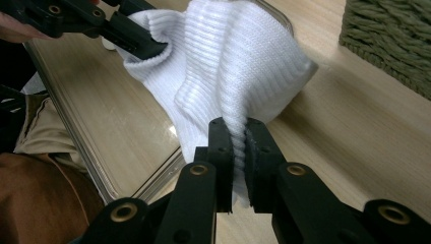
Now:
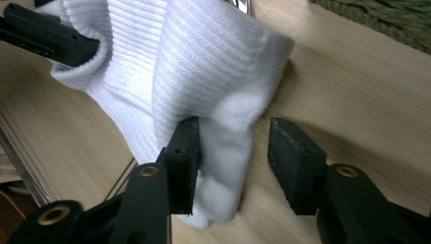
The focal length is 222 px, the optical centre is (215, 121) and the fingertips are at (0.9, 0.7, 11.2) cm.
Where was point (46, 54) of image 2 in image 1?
[129, 49]
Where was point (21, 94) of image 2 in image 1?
[83, 80]
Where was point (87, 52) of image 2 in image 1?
[155, 50]
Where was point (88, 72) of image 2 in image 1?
[150, 67]
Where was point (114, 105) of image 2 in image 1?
[167, 98]
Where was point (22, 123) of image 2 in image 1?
[81, 105]
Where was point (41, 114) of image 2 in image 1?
[98, 99]
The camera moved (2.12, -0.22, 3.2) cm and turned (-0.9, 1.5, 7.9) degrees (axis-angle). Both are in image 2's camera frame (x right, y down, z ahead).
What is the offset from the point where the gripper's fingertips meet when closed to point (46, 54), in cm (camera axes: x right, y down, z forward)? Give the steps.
Match in image 1: (129, 49)
Lens distortion: small
Corrected for the turn = (129, 49) rotated by (0.9, -1.5, -7.9) degrees = (112, 57)
Shift in x = 112 - 46 = 66 px
Pixels from centre = 112 - 215 = -103 px
Depth = (focal length * move right - pixels from centre * move ahead) / shift = (222 * 2.12 - (-103) * 3.2) / 66 = (470.64 - (-329.6)) / 66 = 800.24 / 66 = 12.1 cm
Right of the camera = (x - centre x) * depth / focal length = (46 - 215) * 12.1 / 222 = -9.2 cm
Down from the camera = (y - centre y) * depth / focal length = (54 - 121) * 12.1 / 222 = -3.7 cm
From the fingertips = (right, down, depth) - fingertips = (-9.2, -3.7, 12.1) - (0.9, 0.7, 11.2) = (-10.1, -4.4, 0.9) cm
If I closed now, would that point be between the fingertips? no
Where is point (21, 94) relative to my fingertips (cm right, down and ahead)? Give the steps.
Match in image 1: (83, 80)
Lens distortion: small
Corrected for the turn = (83, 80) rotated by (0.9, -1.5, -7.9) degrees = (70, 95)
Shift in x = 70 - 21 = 49 px
Pixels from centre = 70 - 215 = -145 px
Depth = (focal length * move right - pixels from centre * move ahead) / shift = (222 * 2.12 - (-145) * 3.2) / 49 = (470.64 - (-464)) / 49 = 934.64 / 49 = 19.1 cm
Right of the camera = (x - centre x) * depth / focal length = (21 - 215) * 19.1 / 222 = -16.7 cm
Down from the camera = (y - centre y) * depth / focal length = (94 - 121) * 19.1 / 222 = -2.3 cm
From the fingertips = (right, down, depth) - fingertips = (-16.7, -2.3, 19.1) - (0.9, 0.7, 11.2) = (-17.6, -3.0, 7.9) cm
If I closed now, would that point be between the fingertips? no
